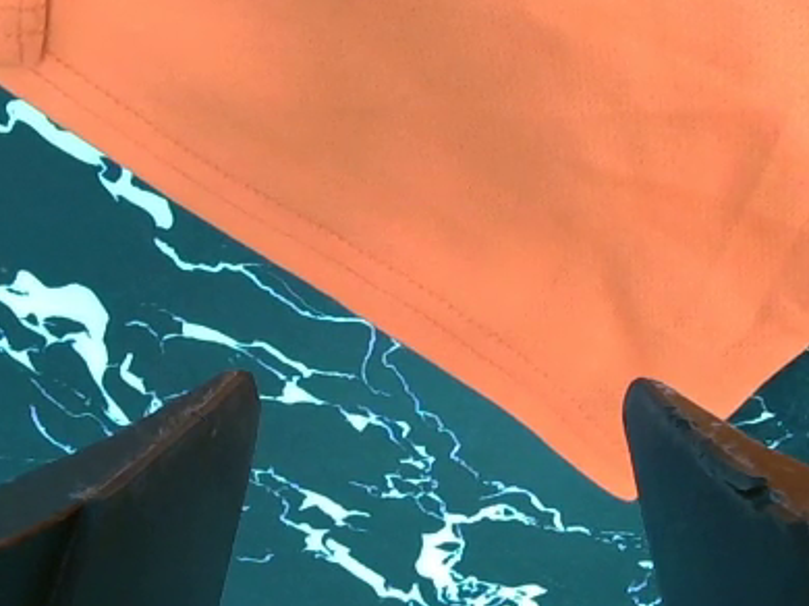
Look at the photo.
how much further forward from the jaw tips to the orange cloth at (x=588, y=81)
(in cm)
7.4
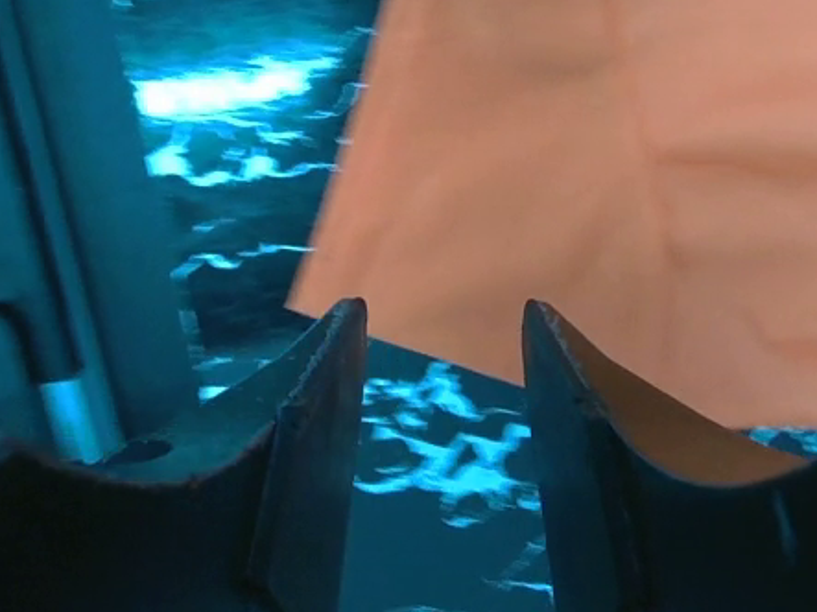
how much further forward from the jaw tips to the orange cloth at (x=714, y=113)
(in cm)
11.0
